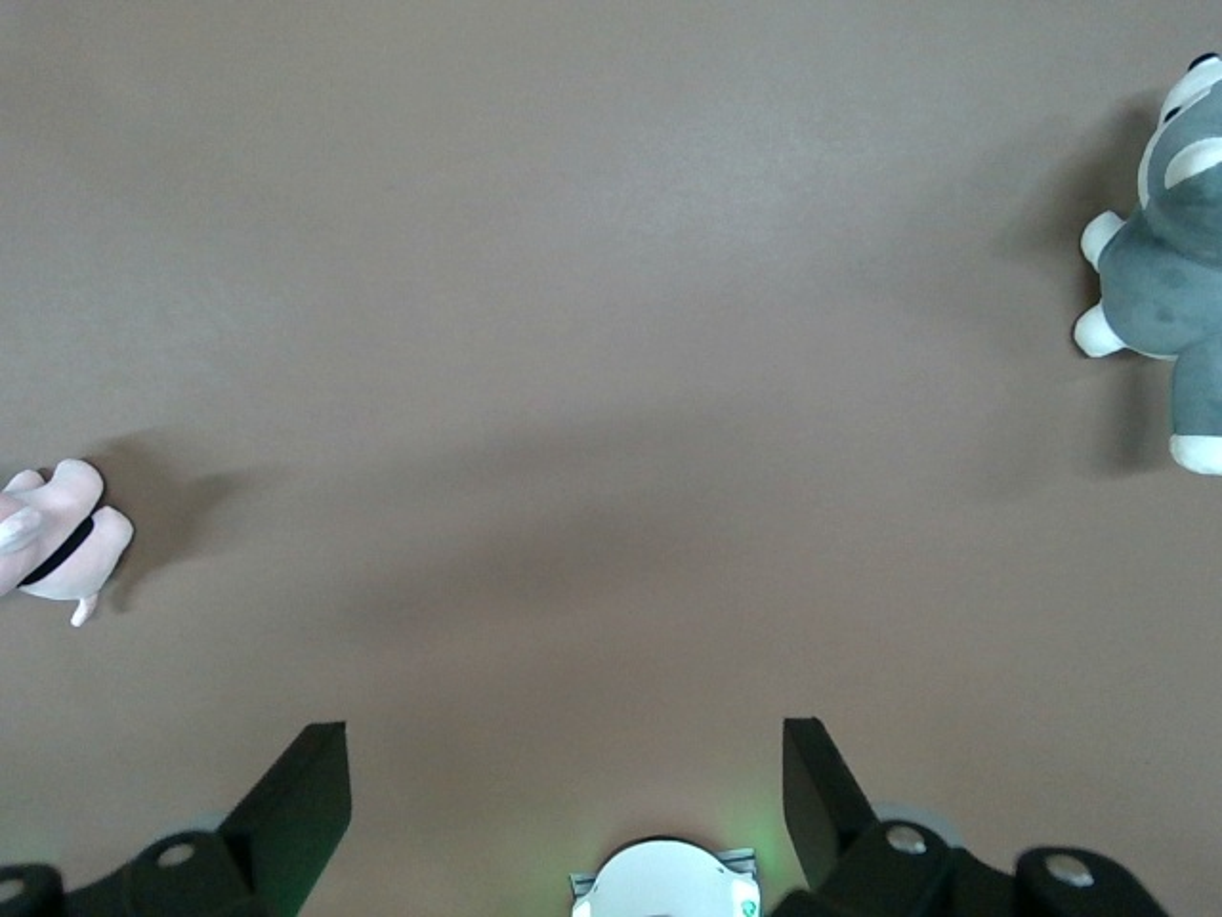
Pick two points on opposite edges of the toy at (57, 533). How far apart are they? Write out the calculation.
Real size ≈ 11.4 cm
Edge pixels: (32, 592), (88, 465)
Size in the image = √((88 - 32)² + (592 - 465)²) = 139 px
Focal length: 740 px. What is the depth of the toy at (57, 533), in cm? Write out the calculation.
Distance = focal length × real size / size in the image = 740 × 11.4 / 139 = 60.7 cm
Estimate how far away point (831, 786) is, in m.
0.120
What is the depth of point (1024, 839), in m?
0.708
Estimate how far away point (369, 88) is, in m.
0.581
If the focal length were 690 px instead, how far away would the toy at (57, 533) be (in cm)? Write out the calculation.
Distance = focal length × real size / size in the image = 690 × 11.4 / 139 = 56.6 cm
